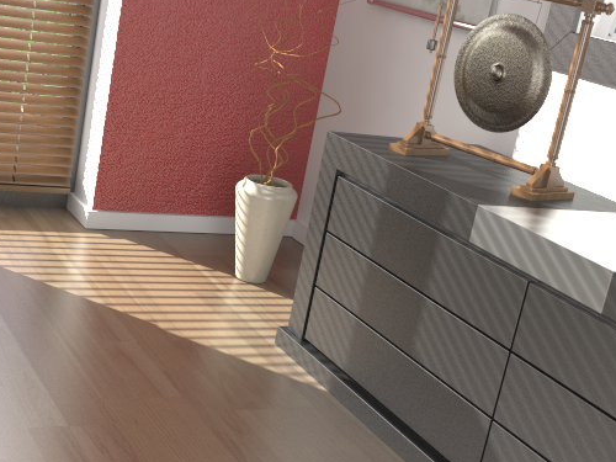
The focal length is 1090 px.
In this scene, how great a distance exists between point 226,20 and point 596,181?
148cm

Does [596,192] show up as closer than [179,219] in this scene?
Yes

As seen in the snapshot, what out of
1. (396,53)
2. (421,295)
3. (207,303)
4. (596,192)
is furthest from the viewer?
(396,53)

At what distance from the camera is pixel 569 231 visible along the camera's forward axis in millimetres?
2228

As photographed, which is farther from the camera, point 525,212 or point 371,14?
point 371,14

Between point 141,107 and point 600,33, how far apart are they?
1.52 m

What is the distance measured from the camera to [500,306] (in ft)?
7.32

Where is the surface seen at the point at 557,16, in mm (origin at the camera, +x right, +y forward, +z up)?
(652, 2904, 561)

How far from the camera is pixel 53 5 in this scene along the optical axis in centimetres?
359

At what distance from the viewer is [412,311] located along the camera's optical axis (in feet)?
8.18

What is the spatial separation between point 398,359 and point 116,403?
65 centimetres

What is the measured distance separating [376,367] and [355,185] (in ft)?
1.49

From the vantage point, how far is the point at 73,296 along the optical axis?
3.04 m

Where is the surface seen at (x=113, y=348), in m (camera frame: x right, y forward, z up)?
(-0.49, 2.75, -0.30)

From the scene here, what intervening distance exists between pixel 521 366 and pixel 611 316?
10.2 inches

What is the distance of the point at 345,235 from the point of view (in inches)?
108

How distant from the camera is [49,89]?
367 centimetres

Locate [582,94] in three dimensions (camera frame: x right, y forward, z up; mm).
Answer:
(701, 2843, 350)

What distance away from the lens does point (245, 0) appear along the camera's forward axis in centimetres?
371

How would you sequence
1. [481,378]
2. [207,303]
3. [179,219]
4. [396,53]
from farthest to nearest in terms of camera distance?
[179,219] → [396,53] → [207,303] → [481,378]

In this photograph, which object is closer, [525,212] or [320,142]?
[525,212]

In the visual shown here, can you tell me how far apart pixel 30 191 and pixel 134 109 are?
1.55 feet

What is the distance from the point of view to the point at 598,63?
2.77 metres
